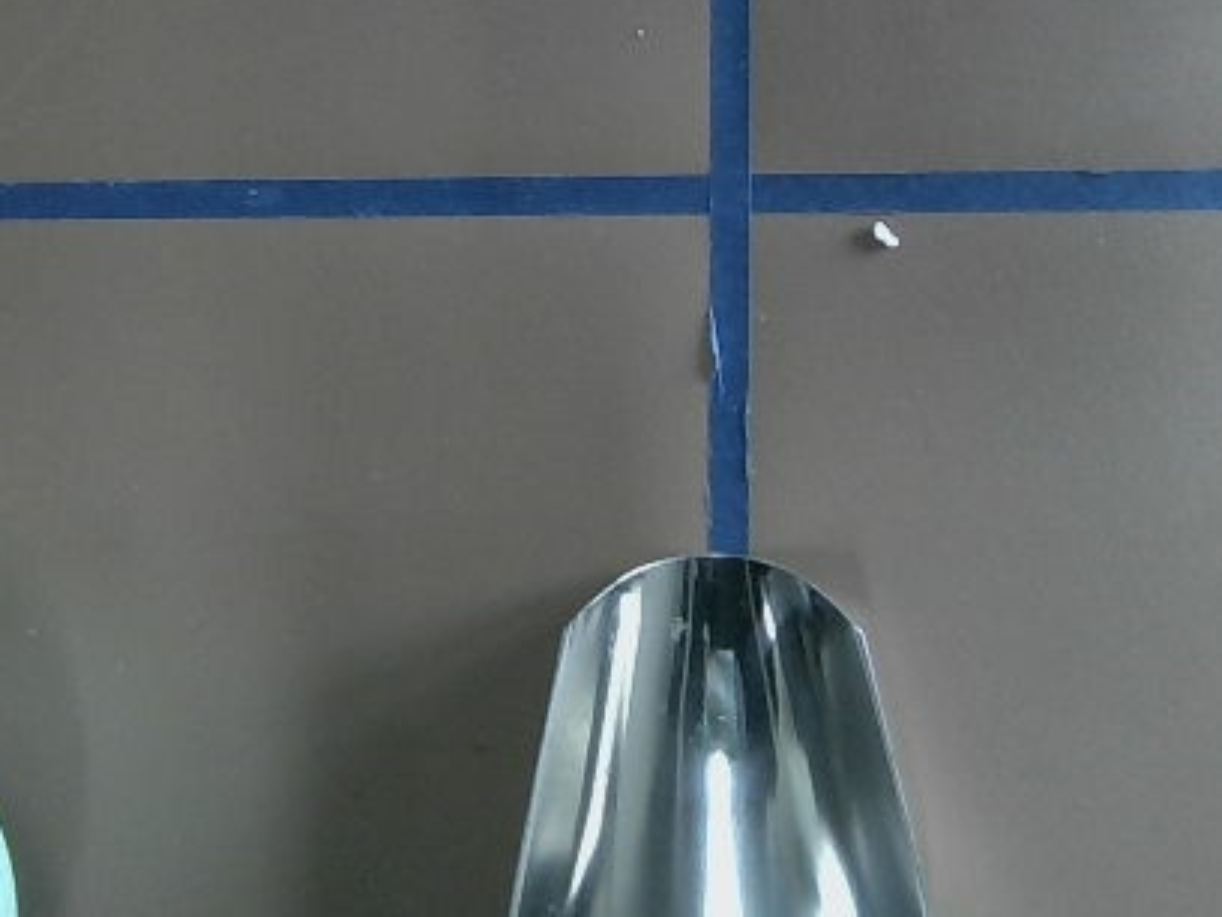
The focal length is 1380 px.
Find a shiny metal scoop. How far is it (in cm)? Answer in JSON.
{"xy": [717, 840], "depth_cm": 31.6}
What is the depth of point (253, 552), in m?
0.354
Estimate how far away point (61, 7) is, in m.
0.367
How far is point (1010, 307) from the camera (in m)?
0.339
